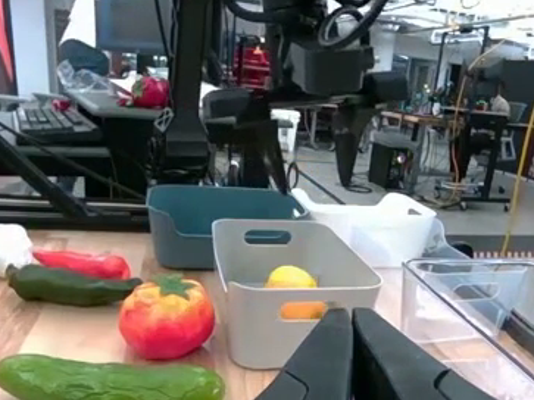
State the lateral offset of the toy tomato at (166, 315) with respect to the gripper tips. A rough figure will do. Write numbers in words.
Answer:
left by one hundred twenty-three millimetres
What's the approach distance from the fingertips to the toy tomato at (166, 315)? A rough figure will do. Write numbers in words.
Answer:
two hundred fifty-two millimetres
